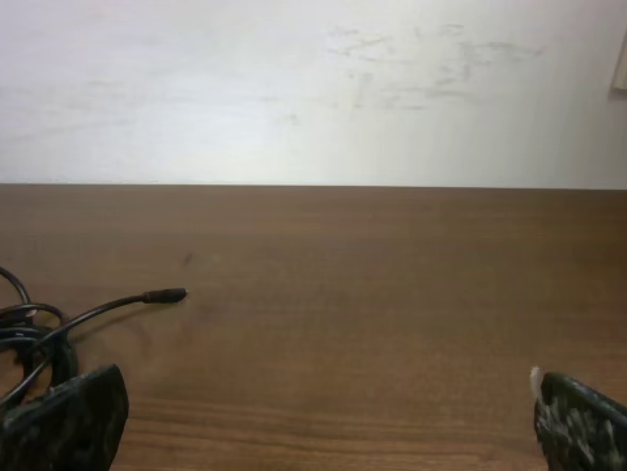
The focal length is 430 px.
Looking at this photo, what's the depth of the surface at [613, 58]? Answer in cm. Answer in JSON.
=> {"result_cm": 51.0}
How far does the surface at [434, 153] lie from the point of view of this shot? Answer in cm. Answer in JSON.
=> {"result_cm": 59.3}
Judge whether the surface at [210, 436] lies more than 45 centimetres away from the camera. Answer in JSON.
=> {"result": false}
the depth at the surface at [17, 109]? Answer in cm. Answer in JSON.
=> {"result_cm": 61.9}
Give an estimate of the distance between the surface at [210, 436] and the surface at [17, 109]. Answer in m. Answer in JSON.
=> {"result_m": 0.582}
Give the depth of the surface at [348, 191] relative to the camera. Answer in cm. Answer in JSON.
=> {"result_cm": 60.2}
